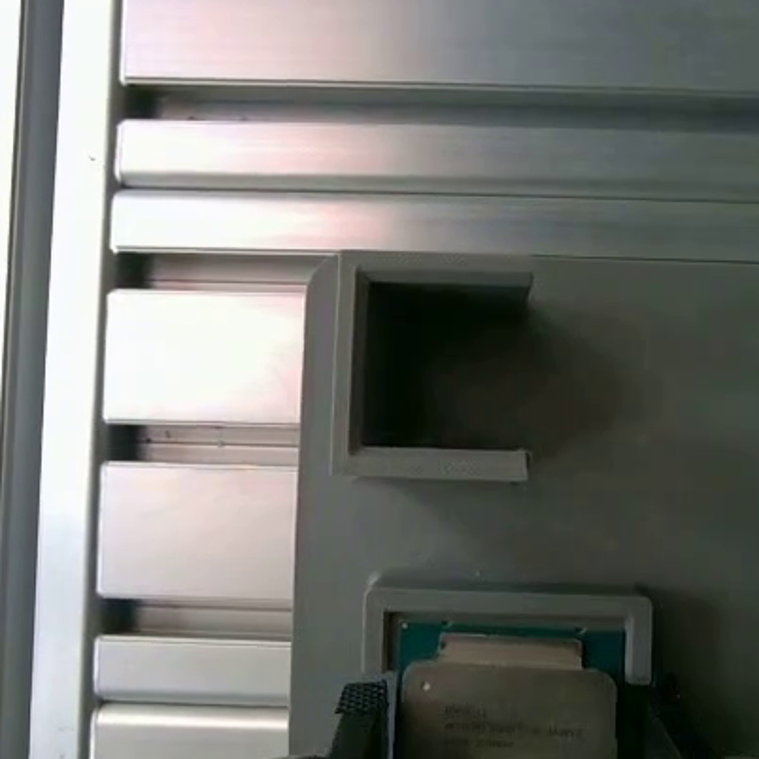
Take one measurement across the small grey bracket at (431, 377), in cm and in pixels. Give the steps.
Actual size: about 3.9 cm
Edges: (428, 477), (435, 255)
Apparent size = sqrt((435 - 428)^2 + (477 - 255)^2) = 222 px
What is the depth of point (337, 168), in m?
0.17
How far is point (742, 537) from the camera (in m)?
0.16
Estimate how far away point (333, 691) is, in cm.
16.2
